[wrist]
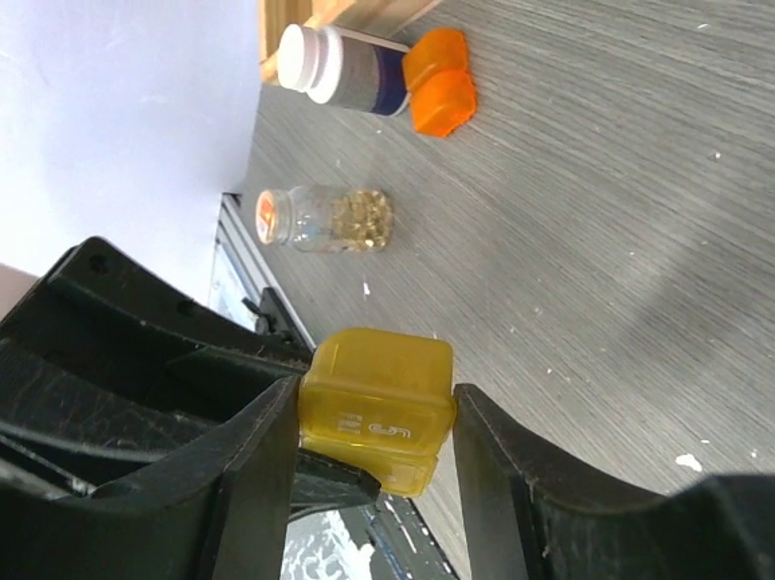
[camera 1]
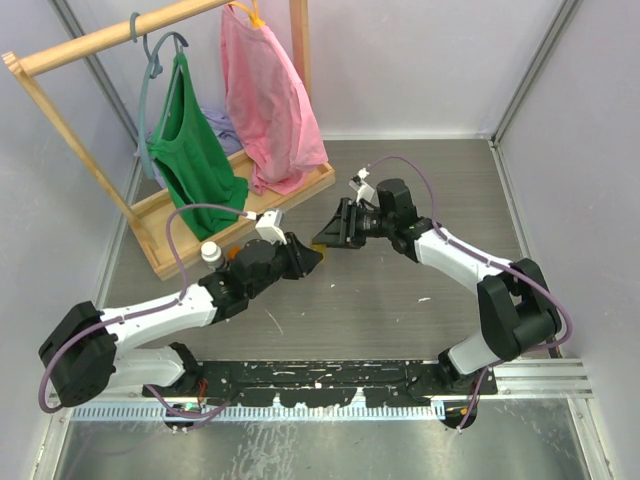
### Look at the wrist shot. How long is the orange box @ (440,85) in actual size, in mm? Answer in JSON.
{"answer_mm": 63}

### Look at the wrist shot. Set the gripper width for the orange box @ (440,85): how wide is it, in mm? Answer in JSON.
{"answer_mm": 43}

